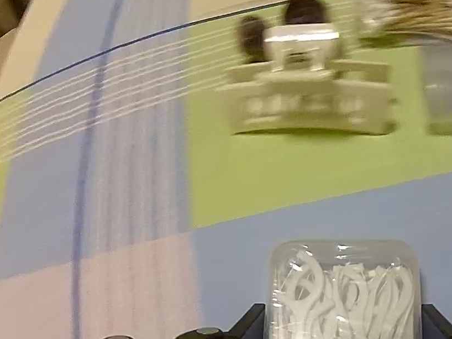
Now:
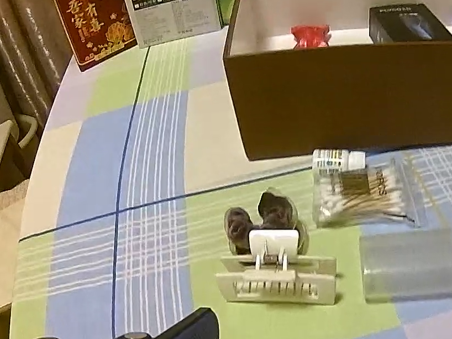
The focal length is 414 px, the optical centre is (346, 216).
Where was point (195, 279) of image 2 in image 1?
[193, 112]
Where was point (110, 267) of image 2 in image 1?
[87, 113]
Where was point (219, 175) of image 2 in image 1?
[232, 0]
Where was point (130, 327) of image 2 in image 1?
[105, 178]
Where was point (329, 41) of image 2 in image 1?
out of view
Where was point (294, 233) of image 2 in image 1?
[332, 28]
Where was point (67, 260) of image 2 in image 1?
[40, 114]
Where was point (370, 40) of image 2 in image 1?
out of view
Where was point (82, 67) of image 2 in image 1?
out of view
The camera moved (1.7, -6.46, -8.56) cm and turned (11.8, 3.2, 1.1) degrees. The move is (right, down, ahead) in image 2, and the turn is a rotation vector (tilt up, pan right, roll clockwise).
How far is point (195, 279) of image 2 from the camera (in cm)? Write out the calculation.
Same point in image 1: (193, 112)
Lens distortion: too large to triangulate
Estimated depth ≈ 31.9 cm
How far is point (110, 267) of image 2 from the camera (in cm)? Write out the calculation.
Same point in image 1: (87, 113)
Lens distortion: too large to triangulate
Estimated depth ≈ 32.3 cm
